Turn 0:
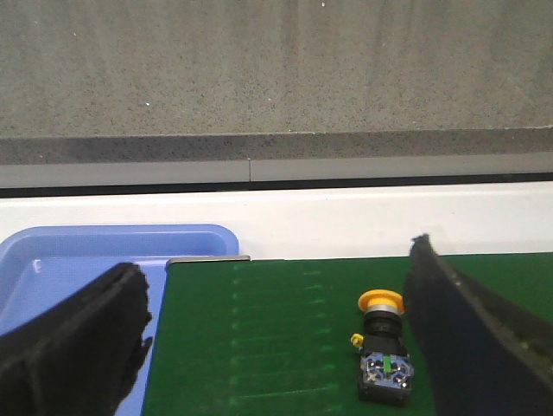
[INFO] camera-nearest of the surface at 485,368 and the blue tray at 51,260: The surface at 485,368
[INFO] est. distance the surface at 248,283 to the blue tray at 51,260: 24.8 cm
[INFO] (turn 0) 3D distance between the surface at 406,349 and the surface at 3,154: 49.9 cm
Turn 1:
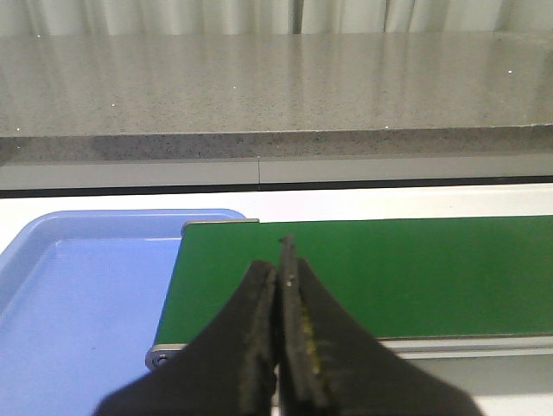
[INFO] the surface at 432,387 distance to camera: 6.2 cm
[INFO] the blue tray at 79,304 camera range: 43.4 cm
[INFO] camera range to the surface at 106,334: 40.1 cm
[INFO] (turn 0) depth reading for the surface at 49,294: 45.4 cm
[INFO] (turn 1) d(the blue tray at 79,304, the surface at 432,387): 44.3 cm
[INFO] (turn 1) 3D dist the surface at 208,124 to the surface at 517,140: 42.6 cm
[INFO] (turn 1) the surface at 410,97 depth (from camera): 67.8 cm
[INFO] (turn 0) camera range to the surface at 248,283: 38.8 cm
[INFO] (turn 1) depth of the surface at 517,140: 58.3 cm
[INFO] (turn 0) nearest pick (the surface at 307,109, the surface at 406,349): The surface at 406,349
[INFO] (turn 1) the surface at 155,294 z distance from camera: 44.3 cm
